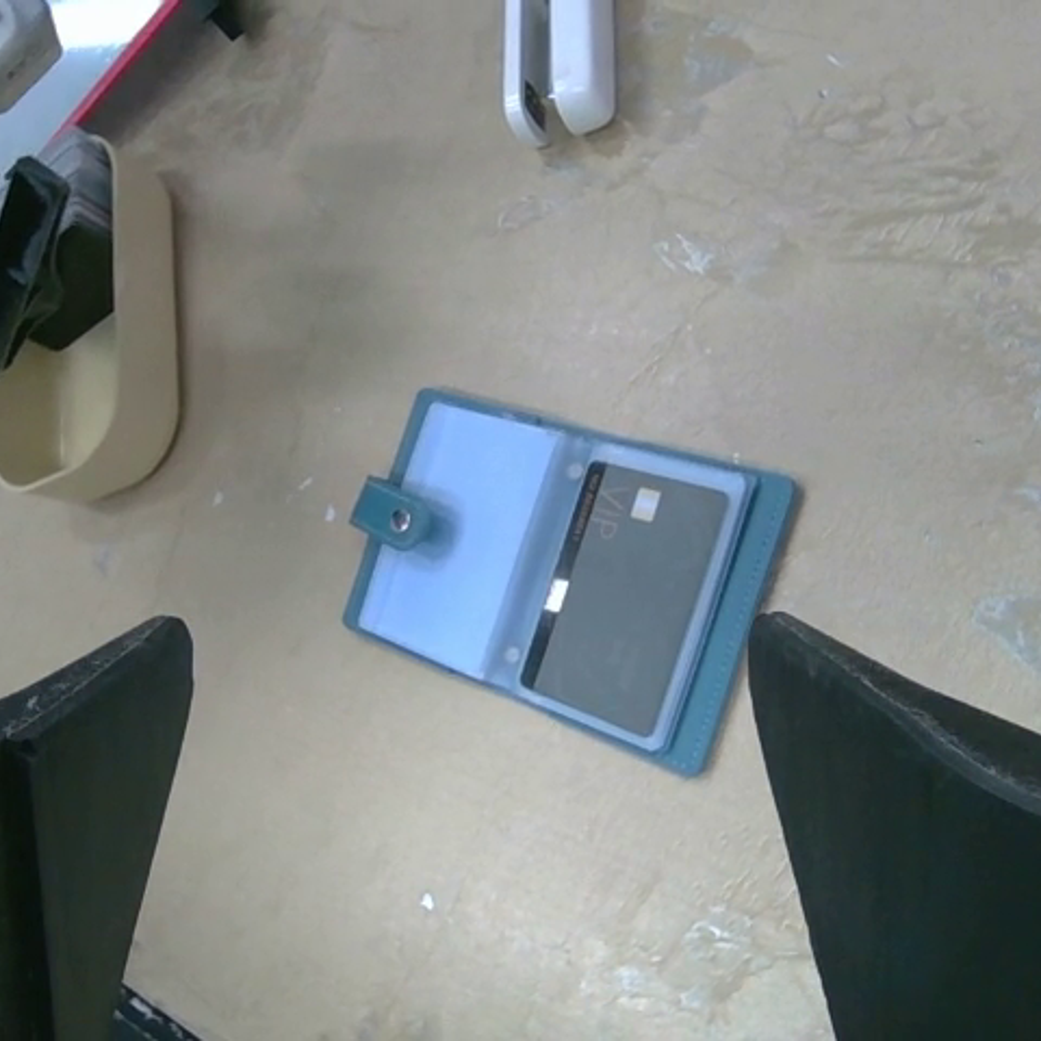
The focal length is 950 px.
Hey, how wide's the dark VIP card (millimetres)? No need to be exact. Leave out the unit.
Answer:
53
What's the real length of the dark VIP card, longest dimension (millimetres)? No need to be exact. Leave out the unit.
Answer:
86
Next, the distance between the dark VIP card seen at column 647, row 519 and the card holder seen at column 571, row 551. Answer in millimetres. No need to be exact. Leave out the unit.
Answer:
30
